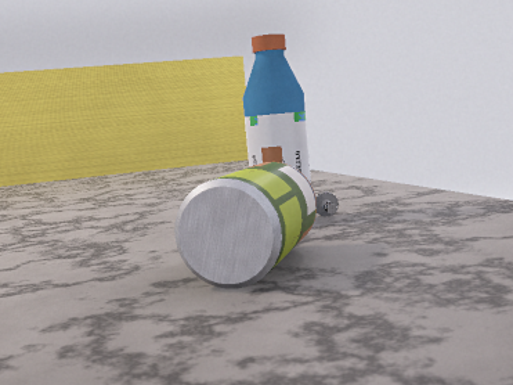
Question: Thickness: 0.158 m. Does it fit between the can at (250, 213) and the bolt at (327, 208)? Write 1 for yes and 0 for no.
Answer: 0

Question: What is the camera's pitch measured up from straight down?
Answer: 84 deg

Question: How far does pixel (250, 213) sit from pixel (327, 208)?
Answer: 0.230 m

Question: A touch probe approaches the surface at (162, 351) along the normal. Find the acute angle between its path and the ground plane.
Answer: 90 deg

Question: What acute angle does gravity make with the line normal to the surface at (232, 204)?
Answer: 90 deg

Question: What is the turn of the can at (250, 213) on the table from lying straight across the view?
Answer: 74 deg

